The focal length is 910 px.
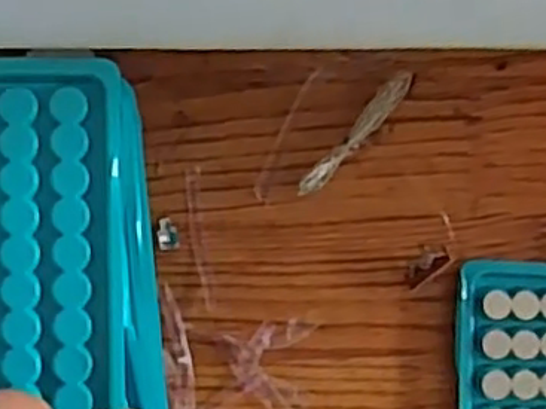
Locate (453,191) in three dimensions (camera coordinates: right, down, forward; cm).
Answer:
(7.5, -0.5, 38.1)

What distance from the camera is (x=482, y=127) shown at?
1.250 feet

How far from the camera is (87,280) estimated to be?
28.5cm

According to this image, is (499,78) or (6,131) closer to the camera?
(6,131)

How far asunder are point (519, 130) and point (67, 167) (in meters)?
0.194

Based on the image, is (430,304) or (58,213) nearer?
(58,213)

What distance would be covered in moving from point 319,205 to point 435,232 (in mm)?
48

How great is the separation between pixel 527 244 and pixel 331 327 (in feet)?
0.292

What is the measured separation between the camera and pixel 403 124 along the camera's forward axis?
1.240 feet

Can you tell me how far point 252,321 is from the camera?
1.185 feet

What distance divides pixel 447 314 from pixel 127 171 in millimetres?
149

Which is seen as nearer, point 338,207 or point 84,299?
point 84,299

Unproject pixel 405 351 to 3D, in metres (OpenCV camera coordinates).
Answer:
(0.054, 0.060, 0.369)

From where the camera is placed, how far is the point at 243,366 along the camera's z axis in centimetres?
36.0

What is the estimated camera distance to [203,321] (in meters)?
0.362

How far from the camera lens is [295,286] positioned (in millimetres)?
370

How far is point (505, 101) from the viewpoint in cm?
38.4

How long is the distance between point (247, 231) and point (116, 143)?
9.2 cm

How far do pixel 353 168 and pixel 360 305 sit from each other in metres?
0.056

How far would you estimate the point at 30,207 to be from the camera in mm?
286

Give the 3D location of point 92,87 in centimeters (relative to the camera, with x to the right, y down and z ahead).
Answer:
(-5.7, -3.7, 29.0)
